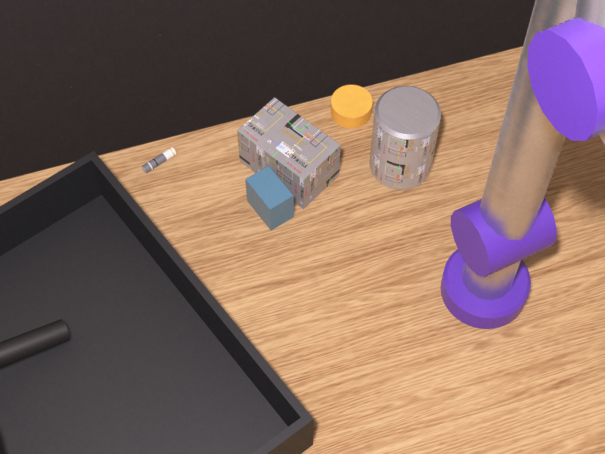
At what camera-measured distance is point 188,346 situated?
1.170 m

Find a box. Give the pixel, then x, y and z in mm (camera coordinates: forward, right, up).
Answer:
[290,150], at (1226, -14, 86)

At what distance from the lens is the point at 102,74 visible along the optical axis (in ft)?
5.412

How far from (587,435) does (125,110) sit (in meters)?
0.938

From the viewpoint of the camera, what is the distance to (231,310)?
119.5cm

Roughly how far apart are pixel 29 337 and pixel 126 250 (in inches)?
6.12

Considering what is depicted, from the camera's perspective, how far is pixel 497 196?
100.4cm

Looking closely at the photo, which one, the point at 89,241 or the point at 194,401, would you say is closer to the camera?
the point at 194,401

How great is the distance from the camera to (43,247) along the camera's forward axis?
4.042 ft

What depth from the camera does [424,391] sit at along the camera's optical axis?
1.147 m

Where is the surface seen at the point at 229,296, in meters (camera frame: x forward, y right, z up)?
(1.205, -0.081, -0.077)

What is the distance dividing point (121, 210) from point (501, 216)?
0.443 meters

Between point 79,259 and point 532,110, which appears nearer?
point 532,110

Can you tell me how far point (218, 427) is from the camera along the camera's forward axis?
1123 millimetres

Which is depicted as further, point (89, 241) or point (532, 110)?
point (89, 241)

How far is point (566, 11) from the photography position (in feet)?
2.551

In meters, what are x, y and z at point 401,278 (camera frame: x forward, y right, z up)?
(1.216, 0.111, -0.058)

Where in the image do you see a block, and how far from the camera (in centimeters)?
(270, 197), 121.3 centimeters

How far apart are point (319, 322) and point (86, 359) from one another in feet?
0.836
